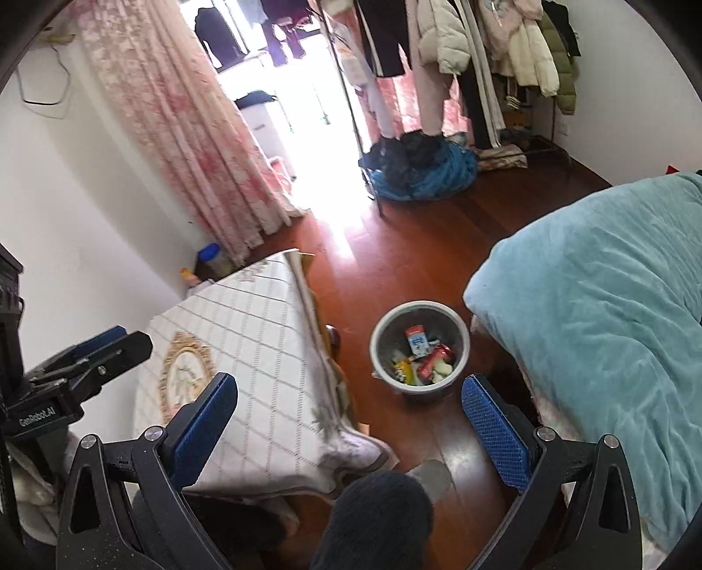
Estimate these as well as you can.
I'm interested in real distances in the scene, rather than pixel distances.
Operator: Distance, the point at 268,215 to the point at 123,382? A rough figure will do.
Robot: 122 cm
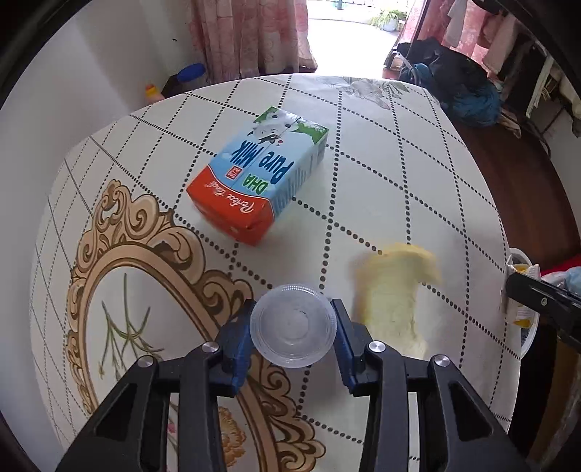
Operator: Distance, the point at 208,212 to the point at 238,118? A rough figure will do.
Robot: 11 cm
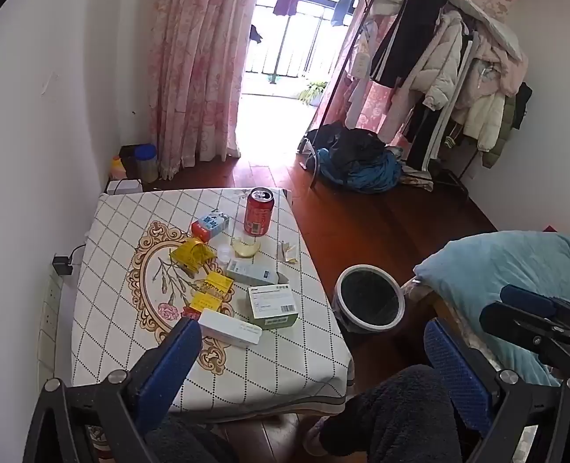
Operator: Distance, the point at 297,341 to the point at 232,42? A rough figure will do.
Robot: 138 cm
